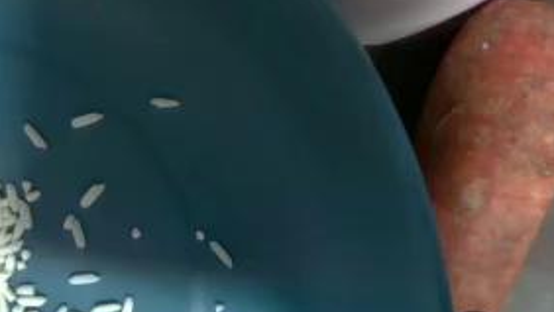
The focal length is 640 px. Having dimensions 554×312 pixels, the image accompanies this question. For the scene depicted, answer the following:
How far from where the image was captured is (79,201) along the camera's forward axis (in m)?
0.13

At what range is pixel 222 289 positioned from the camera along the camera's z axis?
0.13 meters

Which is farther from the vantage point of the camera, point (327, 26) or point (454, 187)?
point (454, 187)

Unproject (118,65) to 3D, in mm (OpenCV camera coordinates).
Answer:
(-30, -17, 118)

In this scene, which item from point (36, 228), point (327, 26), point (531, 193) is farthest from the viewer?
point (36, 228)

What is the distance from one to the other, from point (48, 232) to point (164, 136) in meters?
0.03

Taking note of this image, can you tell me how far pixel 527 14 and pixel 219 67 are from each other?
0.179 ft

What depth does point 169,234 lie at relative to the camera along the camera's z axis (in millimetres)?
128

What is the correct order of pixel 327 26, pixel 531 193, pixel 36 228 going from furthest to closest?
pixel 36 228, pixel 531 193, pixel 327 26

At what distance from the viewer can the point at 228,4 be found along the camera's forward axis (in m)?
0.10

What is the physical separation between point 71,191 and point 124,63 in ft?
0.10

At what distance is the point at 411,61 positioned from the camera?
0.13m

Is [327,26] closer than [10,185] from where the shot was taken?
Yes

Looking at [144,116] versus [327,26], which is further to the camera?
[144,116]

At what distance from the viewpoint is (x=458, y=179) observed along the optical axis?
11.0 cm

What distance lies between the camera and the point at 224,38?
102mm

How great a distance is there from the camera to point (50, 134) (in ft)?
0.42

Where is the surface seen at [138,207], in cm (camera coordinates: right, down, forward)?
(-2.8, 1.0, 12.8)

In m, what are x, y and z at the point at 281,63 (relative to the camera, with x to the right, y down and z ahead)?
(0.001, -0.014, 0.098)

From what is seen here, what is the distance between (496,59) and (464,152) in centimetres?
1.7

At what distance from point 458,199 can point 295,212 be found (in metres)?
0.03

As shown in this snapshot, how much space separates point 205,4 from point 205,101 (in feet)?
0.06

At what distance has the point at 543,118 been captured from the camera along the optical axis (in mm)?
109
